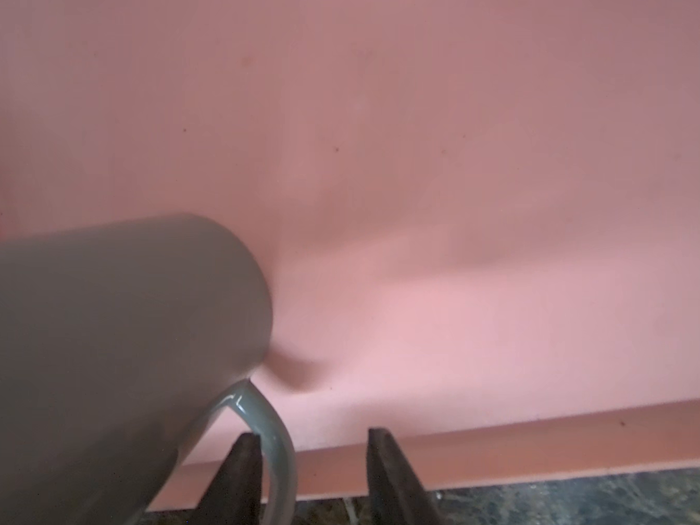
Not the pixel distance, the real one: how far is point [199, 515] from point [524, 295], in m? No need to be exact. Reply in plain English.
A string stretched from point [199, 515] to point [524, 295] would measure 0.12 m.
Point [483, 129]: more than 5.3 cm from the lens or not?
yes
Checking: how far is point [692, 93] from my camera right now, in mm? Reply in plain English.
In camera coordinates, point [692, 93] has a depth of 111 mm.
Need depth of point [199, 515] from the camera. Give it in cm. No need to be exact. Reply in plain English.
In camera coordinates, point [199, 515] has a depth of 6 cm.
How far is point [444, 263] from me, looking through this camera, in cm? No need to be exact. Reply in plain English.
Seen from the camera, point [444, 263] lies at a depth of 13 cm.
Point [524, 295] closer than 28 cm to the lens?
yes
